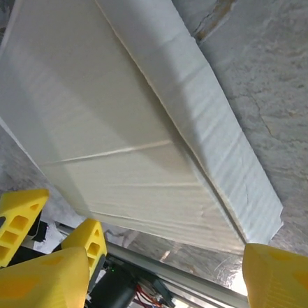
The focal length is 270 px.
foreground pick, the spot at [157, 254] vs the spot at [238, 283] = the spot at [238, 283]
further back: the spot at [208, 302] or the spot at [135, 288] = the spot at [135, 288]
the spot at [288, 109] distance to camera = 9.3 cm
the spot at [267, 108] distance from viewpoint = 9.8 cm
